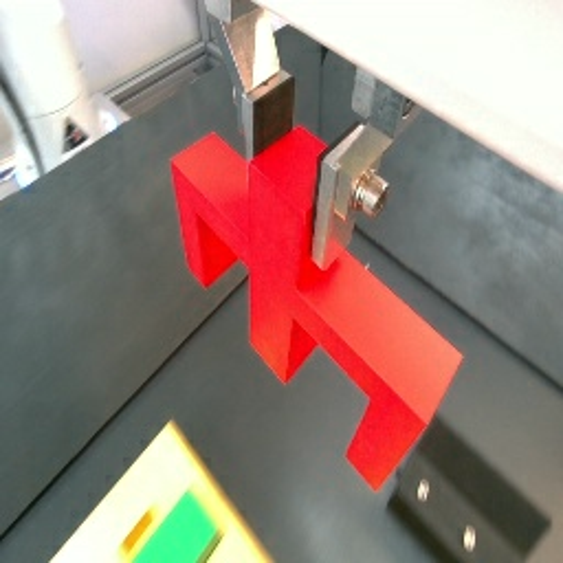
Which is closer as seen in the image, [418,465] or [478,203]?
[418,465]

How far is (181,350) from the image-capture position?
44.7cm

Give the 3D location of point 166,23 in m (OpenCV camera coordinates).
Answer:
(-0.266, -0.478, 0.834)

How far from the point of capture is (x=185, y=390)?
1.380 ft

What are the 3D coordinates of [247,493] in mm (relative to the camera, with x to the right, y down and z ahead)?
(-29, 167, 364)

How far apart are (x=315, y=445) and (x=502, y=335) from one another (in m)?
0.271

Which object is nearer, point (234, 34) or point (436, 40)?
point (436, 40)

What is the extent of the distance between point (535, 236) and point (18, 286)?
59.7cm

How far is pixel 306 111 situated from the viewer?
1.840 ft

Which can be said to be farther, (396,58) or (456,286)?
(456,286)

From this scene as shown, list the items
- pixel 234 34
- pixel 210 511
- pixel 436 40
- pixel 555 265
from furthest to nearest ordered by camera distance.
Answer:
1. pixel 555 265
2. pixel 210 511
3. pixel 234 34
4. pixel 436 40

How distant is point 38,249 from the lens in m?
0.358

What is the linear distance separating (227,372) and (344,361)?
301 mm

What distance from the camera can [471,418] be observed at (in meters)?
0.402

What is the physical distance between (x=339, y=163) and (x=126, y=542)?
311 mm

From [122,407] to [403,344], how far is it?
1.205ft

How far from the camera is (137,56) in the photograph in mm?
810

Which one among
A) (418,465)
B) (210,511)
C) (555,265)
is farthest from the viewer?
(555,265)

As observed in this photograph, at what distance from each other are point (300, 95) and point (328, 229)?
1.552 ft

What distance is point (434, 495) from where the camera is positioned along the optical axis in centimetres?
35.6

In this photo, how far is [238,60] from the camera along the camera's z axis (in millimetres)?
127

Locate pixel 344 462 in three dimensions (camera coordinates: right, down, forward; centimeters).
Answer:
(7.6, 14.8, 37.9)

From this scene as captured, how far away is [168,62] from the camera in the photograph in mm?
832
